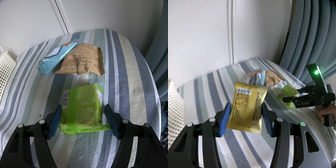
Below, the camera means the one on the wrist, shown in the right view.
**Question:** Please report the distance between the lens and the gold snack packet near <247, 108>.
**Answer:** 11.0 cm

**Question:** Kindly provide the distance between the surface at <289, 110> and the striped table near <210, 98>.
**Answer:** 26.8 cm

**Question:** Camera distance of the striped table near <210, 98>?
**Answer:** 24.0 cm

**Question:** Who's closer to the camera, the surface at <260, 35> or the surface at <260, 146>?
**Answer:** The surface at <260, 146>

